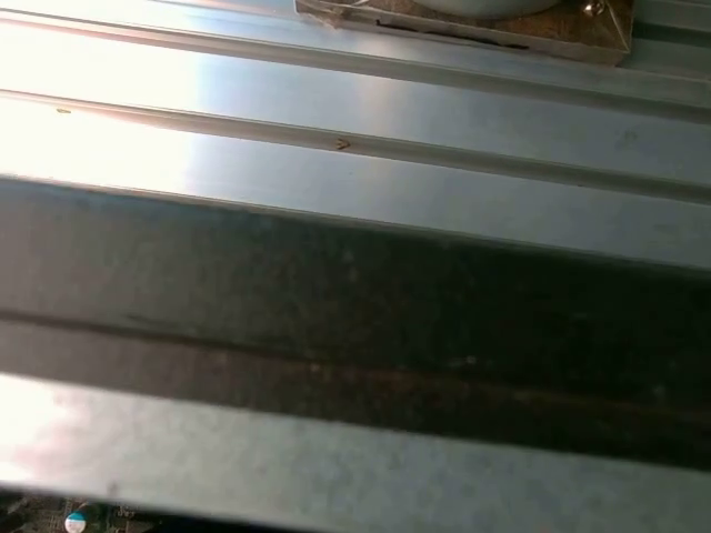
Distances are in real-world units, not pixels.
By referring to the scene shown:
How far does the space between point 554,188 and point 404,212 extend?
0.072m

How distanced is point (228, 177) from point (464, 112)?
0.115 m

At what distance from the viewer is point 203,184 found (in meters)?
0.202

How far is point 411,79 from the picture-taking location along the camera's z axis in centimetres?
21.0

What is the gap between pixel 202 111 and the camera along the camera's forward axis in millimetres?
206

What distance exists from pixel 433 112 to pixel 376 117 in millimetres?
28

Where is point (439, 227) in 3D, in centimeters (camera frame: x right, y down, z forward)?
(3.9, -2.0, 20.1)

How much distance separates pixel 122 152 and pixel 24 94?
5.5 centimetres

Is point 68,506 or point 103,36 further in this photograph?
point 103,36

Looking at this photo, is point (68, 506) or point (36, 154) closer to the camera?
point (68, 506)

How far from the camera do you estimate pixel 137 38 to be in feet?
0.687

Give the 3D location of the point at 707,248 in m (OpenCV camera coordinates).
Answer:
(0.164, -0.011, 0.202)

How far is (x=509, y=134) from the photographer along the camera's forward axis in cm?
20.8

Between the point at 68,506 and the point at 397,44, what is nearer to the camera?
the point at 68,506

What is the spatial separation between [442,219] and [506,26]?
96mm

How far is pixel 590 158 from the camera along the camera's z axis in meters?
0.208

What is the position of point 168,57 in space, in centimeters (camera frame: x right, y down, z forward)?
(-8.8, -10.2, 20.9)

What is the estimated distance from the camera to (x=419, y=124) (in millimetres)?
208

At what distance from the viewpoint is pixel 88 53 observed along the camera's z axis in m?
0.208

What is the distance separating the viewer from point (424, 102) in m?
0.209

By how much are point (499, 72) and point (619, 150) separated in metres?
0.068
